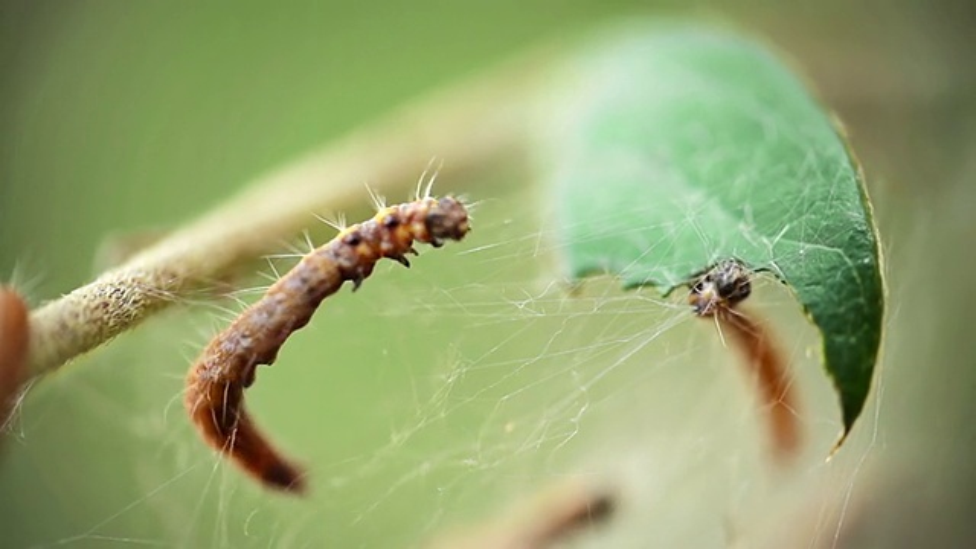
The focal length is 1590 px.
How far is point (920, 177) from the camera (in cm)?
10.5
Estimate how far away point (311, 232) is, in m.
0.092
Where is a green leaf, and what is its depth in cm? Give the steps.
Location: (715, 182)
Opposite edges: (572, 66), (880, 313)
Apparent size = sqrt((880 - 572)**2 + (313 - 66)**2) = 395 px
Real size ~ 2.1 cm
Depth = focal length * real size / apparent size = 1590 * 2.1 / 395 = 8.5 cm
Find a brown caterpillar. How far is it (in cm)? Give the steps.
Location: (292, 316)
Opposite edges: (203, 438), (444, 197)
Apparent size = sqrt((444 - 203)**2 + (438 - 197)**2) = 341 px
Real size ~ 1.6 cm
Depth = focal length * real size / apparent size = 1590 * 1.6 / 341 = 7.5 cm
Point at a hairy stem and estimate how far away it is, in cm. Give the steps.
Location: (290, 206)
Opposite edges: (29, 348), (546, 55)
Apparent size = sqrt((546 - 29)**2 + (348 - 55)**2) = 594 px
Real size ~ 3.5 cm
Depth = focal length * real size / apparent size = 1590 * 3.5 / 594 = 9.4 cm
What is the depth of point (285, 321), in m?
0.072
